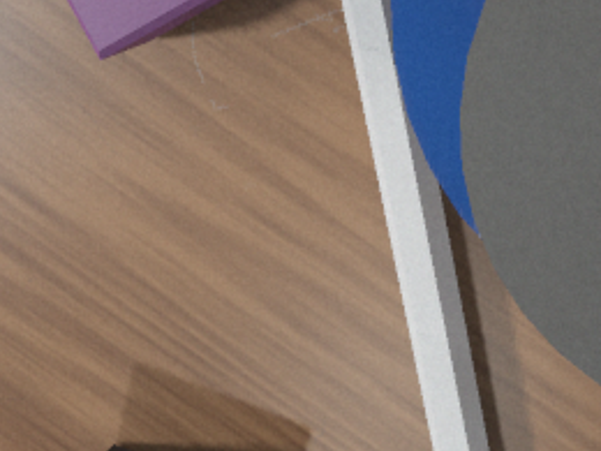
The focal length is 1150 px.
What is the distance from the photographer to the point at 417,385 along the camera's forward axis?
0.652 ft

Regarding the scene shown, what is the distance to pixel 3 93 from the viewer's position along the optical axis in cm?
20.6

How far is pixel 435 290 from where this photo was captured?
0.183 m

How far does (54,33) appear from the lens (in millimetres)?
199
